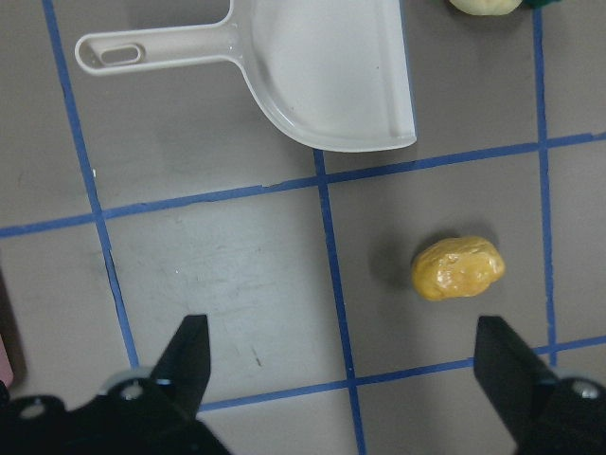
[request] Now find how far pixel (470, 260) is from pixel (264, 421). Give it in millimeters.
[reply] 272
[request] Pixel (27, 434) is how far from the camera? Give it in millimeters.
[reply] 86
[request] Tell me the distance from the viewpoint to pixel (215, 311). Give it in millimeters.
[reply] 457
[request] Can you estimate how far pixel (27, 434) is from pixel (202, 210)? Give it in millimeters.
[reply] 369
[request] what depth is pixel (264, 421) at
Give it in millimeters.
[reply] 469
